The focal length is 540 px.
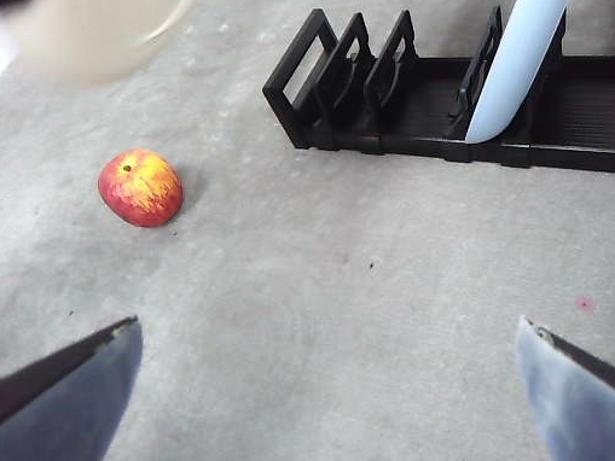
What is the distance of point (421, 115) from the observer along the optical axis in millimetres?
504

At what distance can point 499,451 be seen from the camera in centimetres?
32.8

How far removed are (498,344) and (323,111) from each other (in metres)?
0.259

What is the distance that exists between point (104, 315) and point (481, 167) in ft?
1.199

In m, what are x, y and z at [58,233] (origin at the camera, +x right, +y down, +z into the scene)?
(-0.271, 0.003, 0.616)

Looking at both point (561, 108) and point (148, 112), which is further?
point (148, 112)

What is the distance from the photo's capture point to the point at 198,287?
49.5 centimetres

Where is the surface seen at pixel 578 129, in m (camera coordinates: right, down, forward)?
(0.219, -0.082, 0.429)

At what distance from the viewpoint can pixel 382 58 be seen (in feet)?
1.536

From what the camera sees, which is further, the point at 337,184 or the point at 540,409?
the point at 337,184

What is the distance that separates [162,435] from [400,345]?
0.636 feet

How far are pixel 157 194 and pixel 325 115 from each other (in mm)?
176

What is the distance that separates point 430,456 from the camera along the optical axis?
342 millimetres

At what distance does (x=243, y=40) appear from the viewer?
0.707 meters

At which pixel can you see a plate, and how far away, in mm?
(531, 41), 321 mm

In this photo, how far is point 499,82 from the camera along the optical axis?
33.9cm

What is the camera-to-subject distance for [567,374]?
98mm

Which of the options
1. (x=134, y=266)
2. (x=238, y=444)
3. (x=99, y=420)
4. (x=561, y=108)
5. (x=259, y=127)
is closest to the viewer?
(x=99, y=420)
